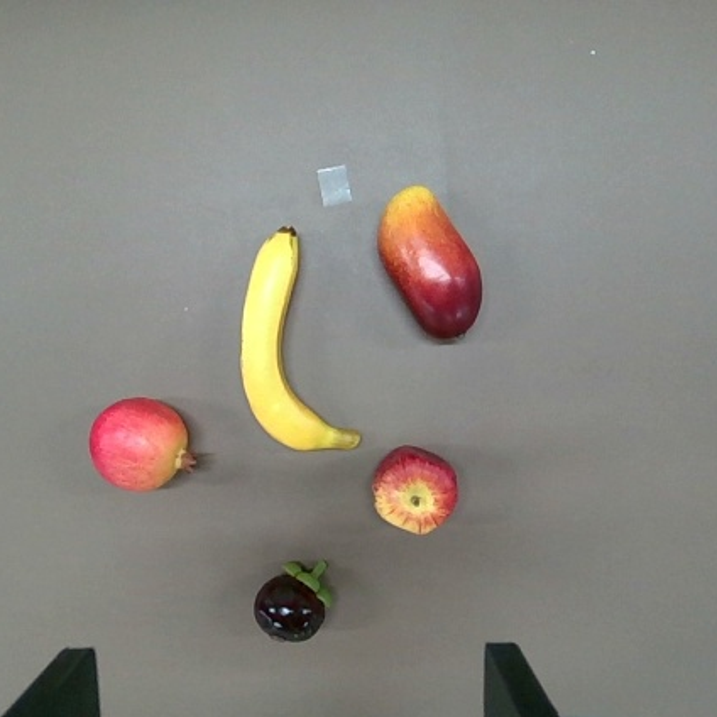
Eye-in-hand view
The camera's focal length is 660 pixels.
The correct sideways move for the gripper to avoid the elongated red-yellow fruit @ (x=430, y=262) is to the left.
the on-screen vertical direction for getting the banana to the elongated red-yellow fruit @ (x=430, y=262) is up
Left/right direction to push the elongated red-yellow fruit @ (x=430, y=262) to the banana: left.
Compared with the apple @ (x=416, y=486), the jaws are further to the left in the image.
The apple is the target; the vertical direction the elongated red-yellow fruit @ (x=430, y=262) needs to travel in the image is down.
